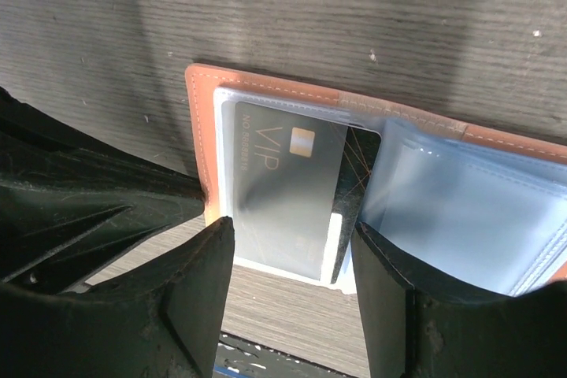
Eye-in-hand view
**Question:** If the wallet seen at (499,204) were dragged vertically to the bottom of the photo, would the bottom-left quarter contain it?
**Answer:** no

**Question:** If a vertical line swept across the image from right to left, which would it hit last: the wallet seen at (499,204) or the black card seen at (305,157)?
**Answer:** the black card

